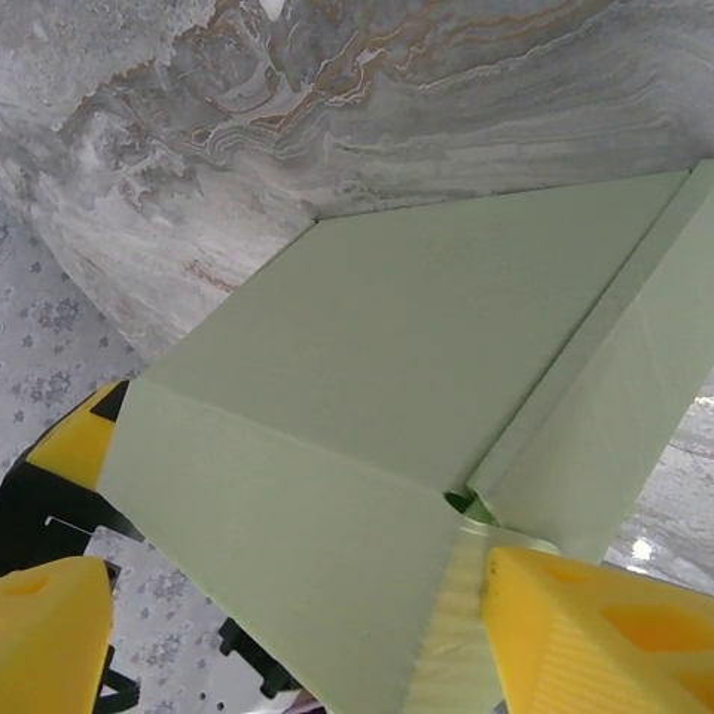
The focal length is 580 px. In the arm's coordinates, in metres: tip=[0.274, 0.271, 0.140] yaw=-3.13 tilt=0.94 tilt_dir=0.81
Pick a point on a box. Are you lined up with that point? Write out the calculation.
Box: pixel (406, 374)
Going straight down, the gripper lands at: (428, 425)
Error right in the picture ~ -0.012 m
Error up in the picture ~ -0.015 m (measured in the arm's xy plane; from this camera angle, the point appears above the landing spot)
Picture right, in the arm's axes = (cos(yaw), sin(yaw)) = (cos(-3.13), sin(-3.13)) = (-1.000, -0.012)
Picture up, in the arm's axes = (-sin(yaw), cos(yaw)) = (0.012, -1.000)
Move = error right * picture right + error up * picture up = -0.012 * (-1.000, -0.012) + (-0.015) * (0.012, -1.000) = (0.012, 0.015) m
New position = tip + move = (0.274, 0.271) + (0.012, 0.015) = (0.286, 0.286) m
Length of the move = sqrt(0.012**2 + 0.015**2) = 0.019 m
Lined up (within 0.02 m)? 0.019 < 0.02, so yes
